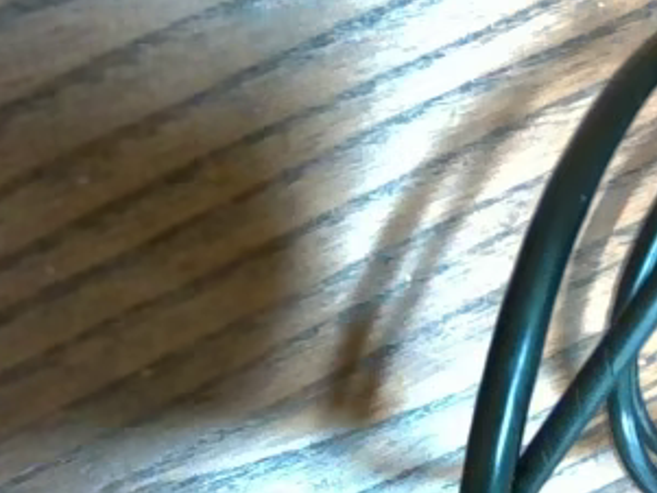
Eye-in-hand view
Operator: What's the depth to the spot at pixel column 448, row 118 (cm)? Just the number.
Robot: 10.3
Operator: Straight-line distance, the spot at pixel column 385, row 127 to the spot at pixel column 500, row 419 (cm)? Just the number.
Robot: 4.6
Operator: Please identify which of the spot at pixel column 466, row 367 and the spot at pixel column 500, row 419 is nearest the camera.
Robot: spot at pixel column 500, row 419
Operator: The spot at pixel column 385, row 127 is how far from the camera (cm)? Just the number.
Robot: 10.2
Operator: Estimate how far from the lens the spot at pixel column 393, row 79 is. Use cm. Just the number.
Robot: 10.1
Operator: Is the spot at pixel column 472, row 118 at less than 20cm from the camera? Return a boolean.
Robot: true
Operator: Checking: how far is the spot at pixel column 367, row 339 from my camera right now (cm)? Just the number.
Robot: 10.8
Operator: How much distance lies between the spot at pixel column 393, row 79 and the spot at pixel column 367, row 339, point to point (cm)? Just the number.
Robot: 3.8
